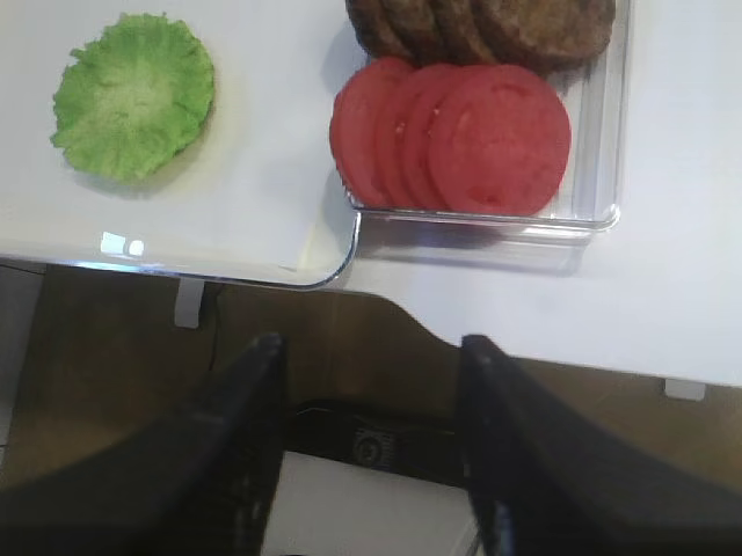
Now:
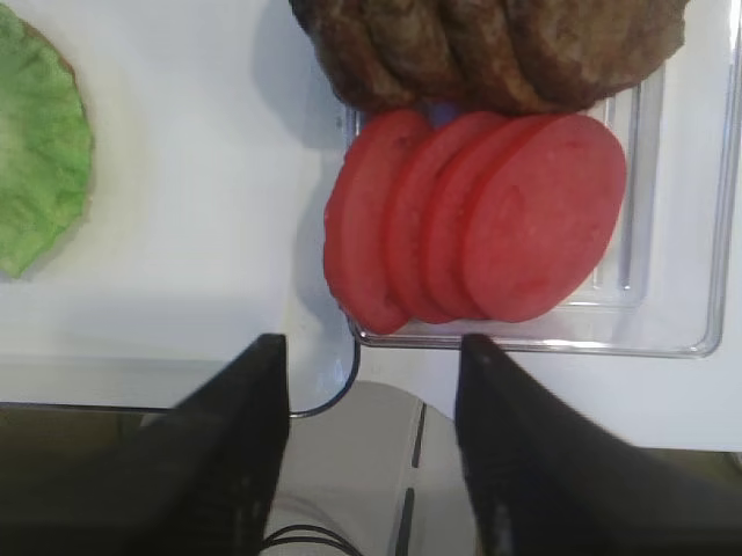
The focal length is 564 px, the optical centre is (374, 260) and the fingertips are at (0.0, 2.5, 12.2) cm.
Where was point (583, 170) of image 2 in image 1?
[529, 112]
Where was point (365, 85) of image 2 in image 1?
[375, 32]
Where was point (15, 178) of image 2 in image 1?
[161, 119]
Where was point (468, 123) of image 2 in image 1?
[444, 68]
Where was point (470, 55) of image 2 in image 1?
[446, 23]
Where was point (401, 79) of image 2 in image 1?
[402, 37]
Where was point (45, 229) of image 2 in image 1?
[169, 151]
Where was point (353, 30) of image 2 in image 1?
[371, 0]
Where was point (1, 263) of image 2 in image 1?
[136, 173]
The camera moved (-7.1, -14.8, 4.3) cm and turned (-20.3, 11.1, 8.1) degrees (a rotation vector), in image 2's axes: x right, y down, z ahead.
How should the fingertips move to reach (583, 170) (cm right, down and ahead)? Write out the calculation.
Same point in image 1: (529, 112)
Lens distortion: small
Corrected for the turn = (529, 112) rotated by (20.3, -11.1, -8.1) degrees = (392, -142)
Shift in y = -142 - 170 = -312 px
Pixels from centre = -142 - 260 = -402 px
Depth = (focal length * move down - pixels from centre * move ahead) / shift = (564 * (-14.8) - (-402) * 4.3) / (-312) = (-8347.2 - (-1728.6)) / (-312) = -6618.6 / (-312) = 21.2 cm
Right of the camera = (x - centre x) * depth / focal length = (583 - 374) * 21.2 / 564 = 7.9 cm
Down from the camera = (y - centre y) * depth / focal length = (170 - 260) * 21.2 / 564 = -3.4 cm
Offset = (right, down, depth) - fingertips = (7.9, -3.4, 21.2) - (0.0, 2.5, 12.2) = (7.9, -5.9, 9.0) cm
Between the fingers? no
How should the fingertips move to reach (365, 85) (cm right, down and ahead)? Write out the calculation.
Same point in image 1: (375, 32)
Lens distortion: small
Corrected for the turn = (375, 32) rotated by (20.3, -11.1, -8.1) degrees = (190, -253)
Shift in y = -253 - 85 = -338 px
Pixels from centre = -253 - 260 = -513 px
Depth = (focal length * move down - pixels from centre * move ahead) / shift = (564 * (-14.8) - (-513) * 4.3) / (-338) = (-8347.2 - (-2205.9)) / (-338) = -6141.3 / (-338) = 18.2 cm
Right of the camera = (x - centre x) * depth / focal length = (365 - 374) * 18.2 / 564 = -0.3 cm
Down from the camera = (y - centre y) * depth / focal length = (85 - 260) * 18.2 / 564 = -5.6 cm
Offset = (right, down, depth) - fingertips = (-0.3, -5.6, 18.2) - (0.0, 2.5, 12.2) = (-0.3, -8.1, 6.0) cm
Between the fingers? no
